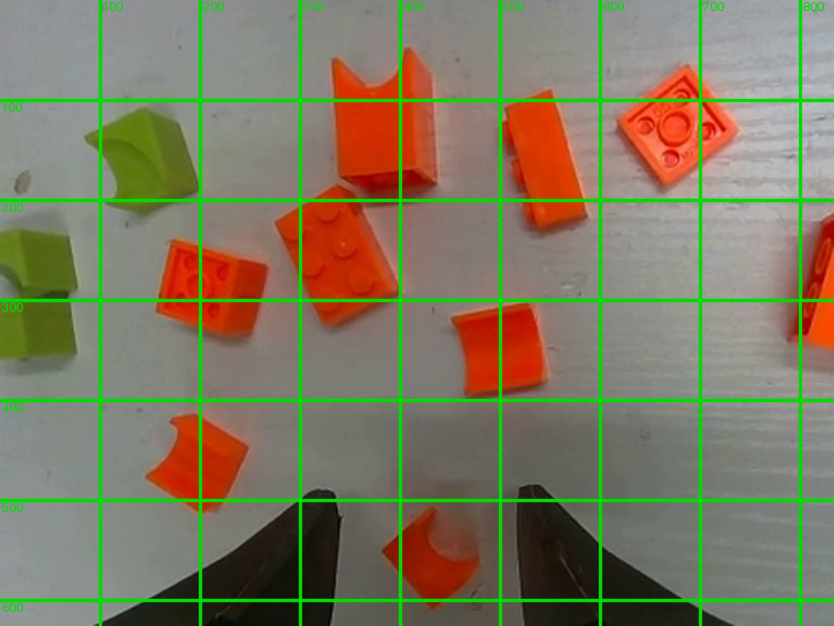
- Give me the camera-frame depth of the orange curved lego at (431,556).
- ~15.6 cm
